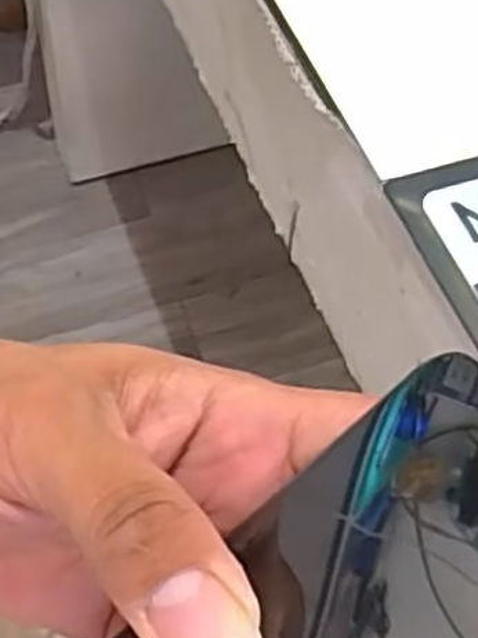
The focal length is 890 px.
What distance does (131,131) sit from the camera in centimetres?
133.3

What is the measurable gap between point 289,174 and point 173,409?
26.1cm

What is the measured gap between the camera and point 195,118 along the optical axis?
1313mm

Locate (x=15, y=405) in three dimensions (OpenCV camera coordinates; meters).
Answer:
(-0.045, 0.018, 0.179)

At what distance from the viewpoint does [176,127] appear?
1325mm

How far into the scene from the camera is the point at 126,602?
0.527ft

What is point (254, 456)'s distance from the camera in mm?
194

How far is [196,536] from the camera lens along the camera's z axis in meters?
0.165

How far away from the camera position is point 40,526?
21.8cm

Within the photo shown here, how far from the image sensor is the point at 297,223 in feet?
1.454

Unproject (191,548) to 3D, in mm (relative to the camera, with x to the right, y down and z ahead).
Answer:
(-9, 43, 163)

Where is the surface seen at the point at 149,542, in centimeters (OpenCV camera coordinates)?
(-1.6, 4.1, 16.1)

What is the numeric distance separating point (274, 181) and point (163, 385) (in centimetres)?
27.4

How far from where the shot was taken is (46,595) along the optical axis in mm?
223
